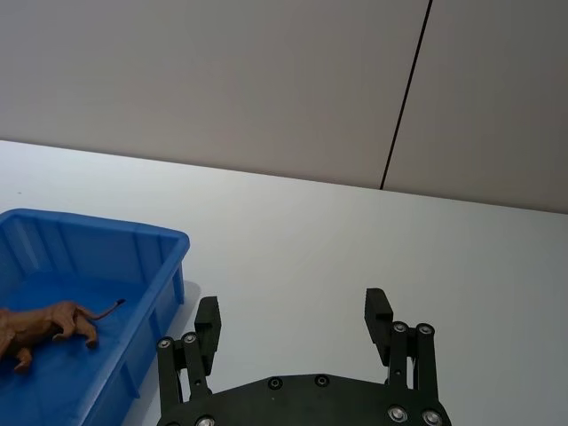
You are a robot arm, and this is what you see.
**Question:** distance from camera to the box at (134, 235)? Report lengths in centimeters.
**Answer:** The depth is 31.9 cm.

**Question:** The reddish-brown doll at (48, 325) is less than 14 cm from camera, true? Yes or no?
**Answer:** no

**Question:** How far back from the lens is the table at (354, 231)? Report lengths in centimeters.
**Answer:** About 46.1 cm from the camera.

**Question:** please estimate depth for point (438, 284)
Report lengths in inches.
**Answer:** Looks like 15.4 in.

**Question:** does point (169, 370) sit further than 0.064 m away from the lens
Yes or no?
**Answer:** yes

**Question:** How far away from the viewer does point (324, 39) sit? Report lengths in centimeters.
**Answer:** That's 45.5 cm.

